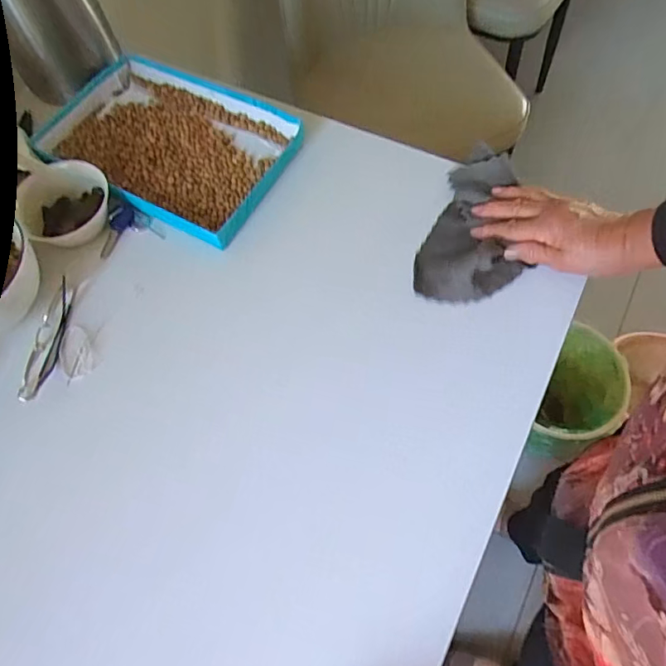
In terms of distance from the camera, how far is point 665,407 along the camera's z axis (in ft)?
0.743

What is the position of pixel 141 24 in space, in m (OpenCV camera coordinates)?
(-0.401, -0.646, 1.017)

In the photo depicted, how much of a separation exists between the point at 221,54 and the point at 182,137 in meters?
0.638

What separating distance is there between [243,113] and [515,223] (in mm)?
355

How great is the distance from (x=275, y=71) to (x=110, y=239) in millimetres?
773

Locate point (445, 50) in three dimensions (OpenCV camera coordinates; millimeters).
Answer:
(230, -579, 997)

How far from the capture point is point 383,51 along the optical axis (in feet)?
3.287

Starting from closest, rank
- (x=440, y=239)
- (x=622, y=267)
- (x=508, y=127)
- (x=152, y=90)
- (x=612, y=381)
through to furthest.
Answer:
(x=622, y=267), (x=440, y=239), (x=152, y=90), (x=612, y=381), (x=508, y=127)

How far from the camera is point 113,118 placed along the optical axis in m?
0.603

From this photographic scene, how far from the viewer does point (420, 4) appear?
1.347 metres

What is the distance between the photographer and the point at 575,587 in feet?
1.076

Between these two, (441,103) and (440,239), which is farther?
(441,103)

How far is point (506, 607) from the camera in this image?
102.5 centimetres

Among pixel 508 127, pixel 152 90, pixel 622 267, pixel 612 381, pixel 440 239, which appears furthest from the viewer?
pixel 508 127

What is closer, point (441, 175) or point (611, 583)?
point (611, 583)

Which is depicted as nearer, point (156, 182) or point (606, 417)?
point (156, 182)

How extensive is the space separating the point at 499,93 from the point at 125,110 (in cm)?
79.0

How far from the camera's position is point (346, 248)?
58.3cm

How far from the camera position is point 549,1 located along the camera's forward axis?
1.041 metres

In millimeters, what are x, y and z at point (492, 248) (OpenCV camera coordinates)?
(166, -88, 505)

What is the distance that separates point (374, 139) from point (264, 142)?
0.133 m

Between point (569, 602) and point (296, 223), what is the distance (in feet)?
1.461

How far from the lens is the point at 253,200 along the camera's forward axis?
56.2cm
